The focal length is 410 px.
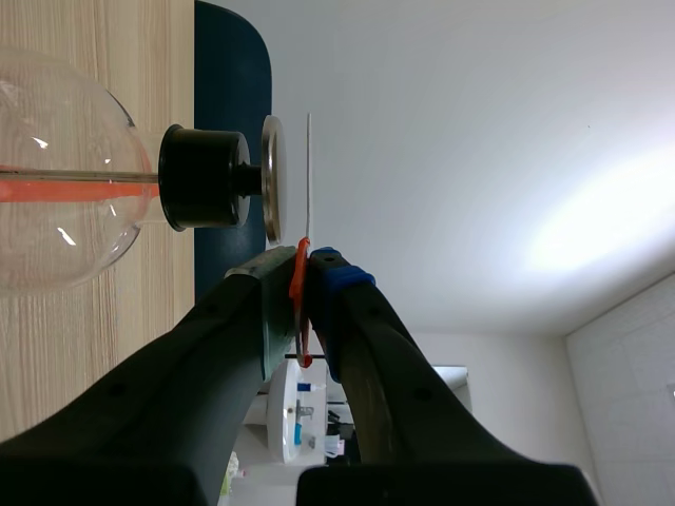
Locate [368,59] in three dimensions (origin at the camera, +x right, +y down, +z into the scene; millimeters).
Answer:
(58, -449, 963)

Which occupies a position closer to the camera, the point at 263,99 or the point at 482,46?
the point at 263,99

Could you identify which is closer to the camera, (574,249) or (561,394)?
(574,249)

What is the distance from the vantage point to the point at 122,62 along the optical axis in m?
0.351

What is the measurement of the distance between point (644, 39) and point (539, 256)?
0.952 meters

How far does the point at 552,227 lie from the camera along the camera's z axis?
1.525 m

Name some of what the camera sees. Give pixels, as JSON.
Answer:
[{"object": "black stopper", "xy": [200, 178]}, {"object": "thin white round plate", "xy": [310, 174]}]

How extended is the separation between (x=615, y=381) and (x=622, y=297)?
438mm

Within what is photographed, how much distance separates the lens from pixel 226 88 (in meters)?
0.574

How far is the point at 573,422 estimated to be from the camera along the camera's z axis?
7.531 ft

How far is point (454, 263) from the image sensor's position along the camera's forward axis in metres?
1.766

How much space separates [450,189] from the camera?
4.452 feet

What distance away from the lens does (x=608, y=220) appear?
1.473 m

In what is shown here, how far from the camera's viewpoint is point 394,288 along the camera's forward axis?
1998 millimetres

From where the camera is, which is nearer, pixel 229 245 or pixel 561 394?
pixel 229 245

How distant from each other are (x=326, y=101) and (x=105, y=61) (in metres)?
0.796

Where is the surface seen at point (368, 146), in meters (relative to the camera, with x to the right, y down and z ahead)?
(0.072, -0.305, 1.204)
